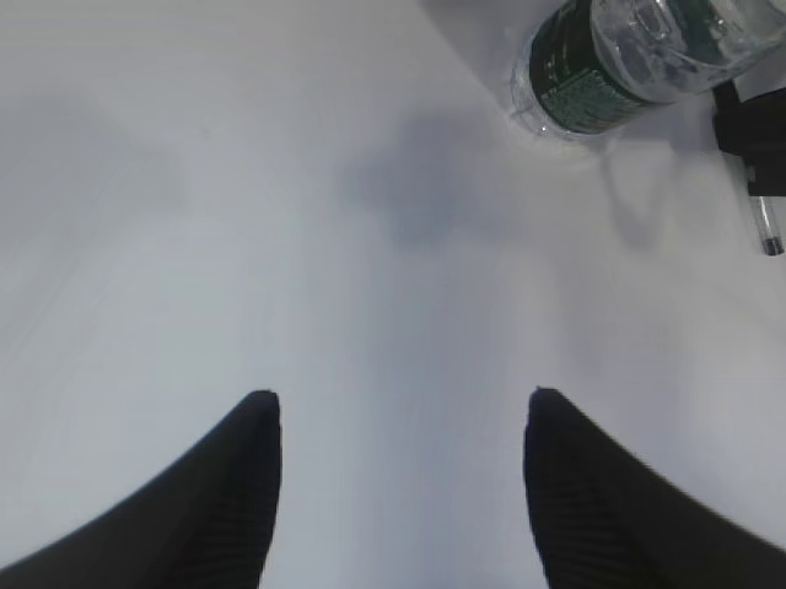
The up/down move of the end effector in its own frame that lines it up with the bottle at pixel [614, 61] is 2.7 inches up.
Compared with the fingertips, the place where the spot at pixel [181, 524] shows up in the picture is lower.
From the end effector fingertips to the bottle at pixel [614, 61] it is 7.2 inches.
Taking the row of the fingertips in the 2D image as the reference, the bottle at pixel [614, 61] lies above it.
